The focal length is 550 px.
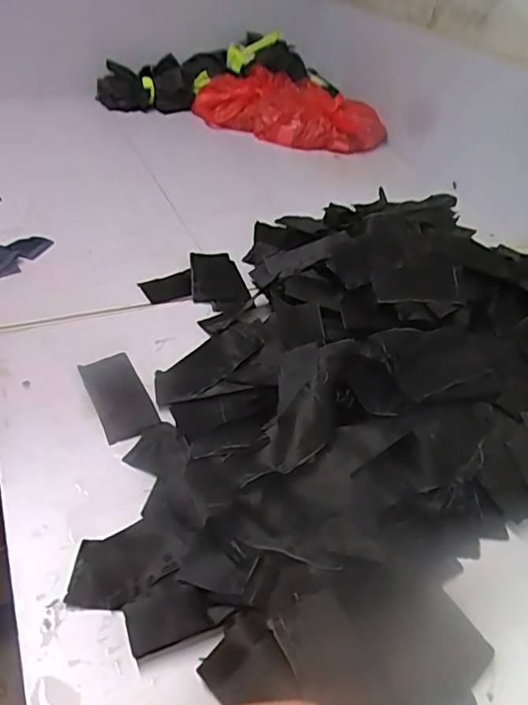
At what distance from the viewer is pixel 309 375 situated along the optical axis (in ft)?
1.65

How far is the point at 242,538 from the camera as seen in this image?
1.396 feet

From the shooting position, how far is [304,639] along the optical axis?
379 mm

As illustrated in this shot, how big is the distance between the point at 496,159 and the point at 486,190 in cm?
5.9

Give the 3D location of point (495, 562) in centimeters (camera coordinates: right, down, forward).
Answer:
(19.5, 17.7, 46.4)

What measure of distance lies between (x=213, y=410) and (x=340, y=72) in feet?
3.41

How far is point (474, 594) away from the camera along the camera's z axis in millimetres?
442

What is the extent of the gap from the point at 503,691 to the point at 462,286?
1.473 feet

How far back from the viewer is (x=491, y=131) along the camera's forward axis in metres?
1.05

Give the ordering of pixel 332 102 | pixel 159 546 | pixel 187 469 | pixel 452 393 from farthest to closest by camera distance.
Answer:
pixel 332 102
pixel 452 393
pixel 187 469
pixel 159 546

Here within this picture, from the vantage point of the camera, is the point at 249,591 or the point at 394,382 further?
the point at 394,382

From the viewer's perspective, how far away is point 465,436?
0.51m

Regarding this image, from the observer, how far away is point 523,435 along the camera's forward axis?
1.714 feet

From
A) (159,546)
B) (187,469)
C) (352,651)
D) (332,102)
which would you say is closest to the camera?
(352,651)

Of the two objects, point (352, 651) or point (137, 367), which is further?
point (137, 367)

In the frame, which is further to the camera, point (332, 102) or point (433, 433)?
point (332, 102)

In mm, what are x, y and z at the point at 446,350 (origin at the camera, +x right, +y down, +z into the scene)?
(191, -2, 578)

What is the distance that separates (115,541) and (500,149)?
1002 mm

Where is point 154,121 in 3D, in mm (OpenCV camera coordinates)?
(-274, -578, 1381)

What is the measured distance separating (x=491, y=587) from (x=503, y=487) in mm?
89

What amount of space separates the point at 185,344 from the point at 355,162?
731 mm

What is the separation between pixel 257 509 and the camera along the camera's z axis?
0.43 meters

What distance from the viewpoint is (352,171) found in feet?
3.82
